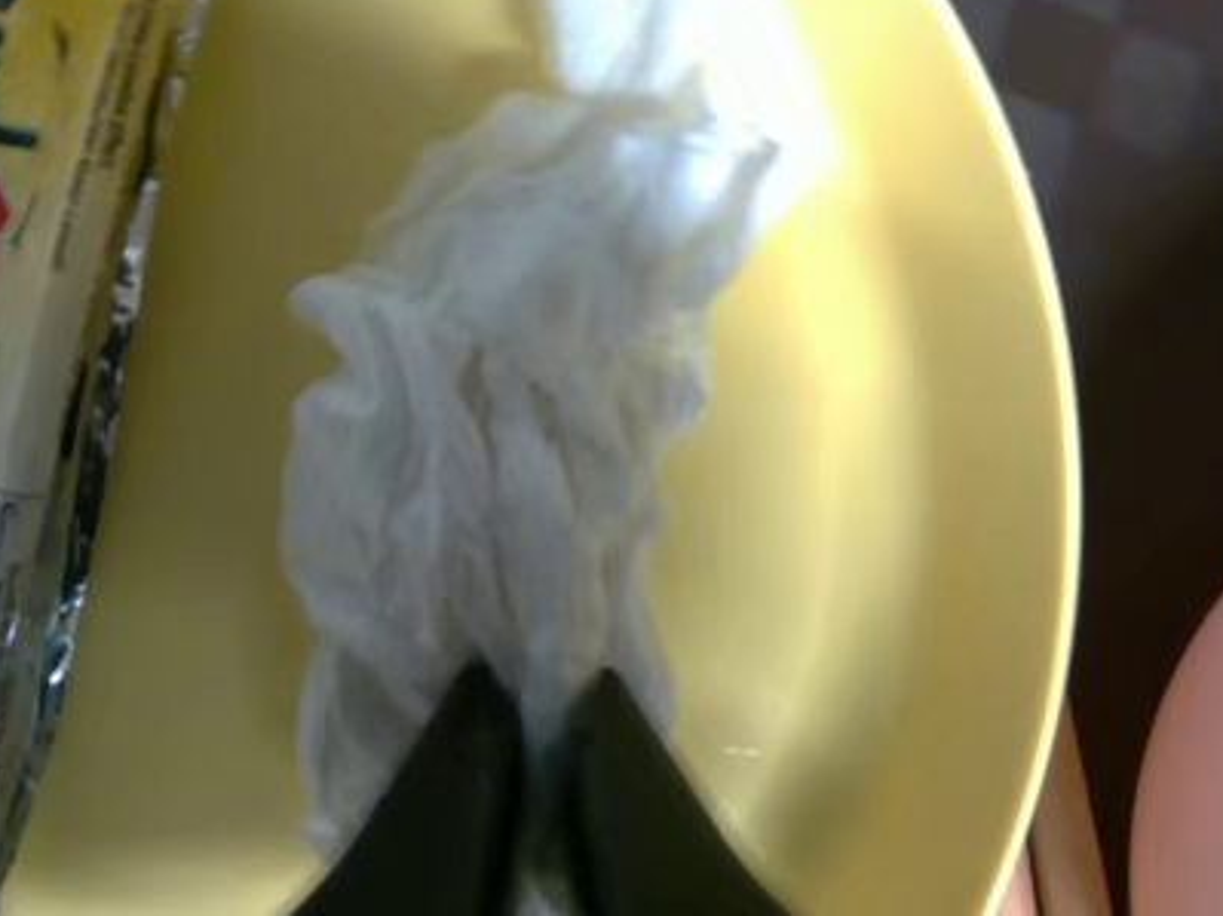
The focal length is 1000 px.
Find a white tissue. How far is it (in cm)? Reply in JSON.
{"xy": [510, 320], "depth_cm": 9.7}
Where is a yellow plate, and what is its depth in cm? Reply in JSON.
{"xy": [865, 559], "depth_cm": 10.4}
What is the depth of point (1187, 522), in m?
0.115
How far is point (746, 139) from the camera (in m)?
0.100
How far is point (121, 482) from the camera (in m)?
0.106
